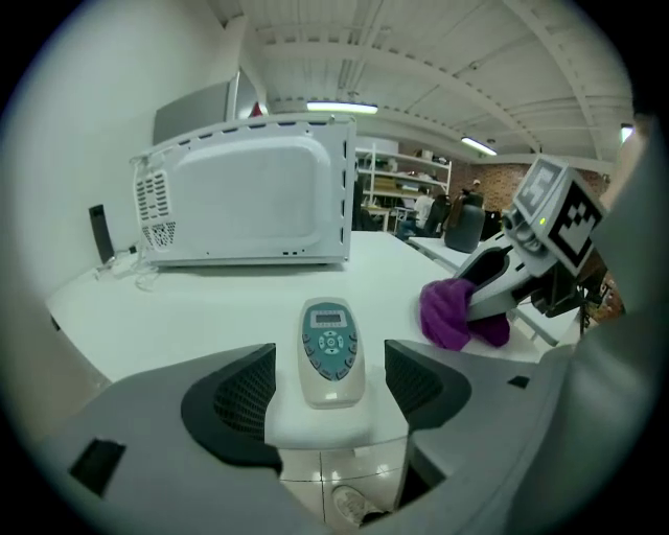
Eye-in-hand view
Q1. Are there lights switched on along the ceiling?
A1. Yes, they are on.

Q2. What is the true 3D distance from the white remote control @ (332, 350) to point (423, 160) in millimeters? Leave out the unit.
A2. 4185

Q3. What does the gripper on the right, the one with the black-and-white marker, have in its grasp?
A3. It is holding a purple cloth.

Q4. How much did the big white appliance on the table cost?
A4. Can't tell from the photo.

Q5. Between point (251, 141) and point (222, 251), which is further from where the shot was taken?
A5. point (222, 251)

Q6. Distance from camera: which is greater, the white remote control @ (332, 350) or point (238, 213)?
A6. point (238, 213)

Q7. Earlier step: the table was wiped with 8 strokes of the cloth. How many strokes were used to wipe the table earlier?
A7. 8 strokes.

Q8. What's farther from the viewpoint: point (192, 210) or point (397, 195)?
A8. point (397, 195)

